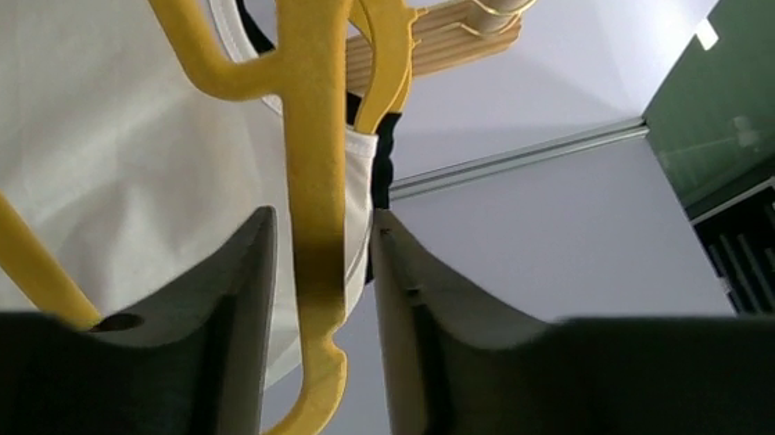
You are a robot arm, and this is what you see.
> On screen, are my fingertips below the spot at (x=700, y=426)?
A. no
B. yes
A. no
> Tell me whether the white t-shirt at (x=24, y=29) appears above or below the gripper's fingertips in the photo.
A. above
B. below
A. above
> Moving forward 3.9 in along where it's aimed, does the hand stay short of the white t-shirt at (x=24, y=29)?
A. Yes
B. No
A. Yes
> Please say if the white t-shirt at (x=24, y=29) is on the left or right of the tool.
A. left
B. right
A. left
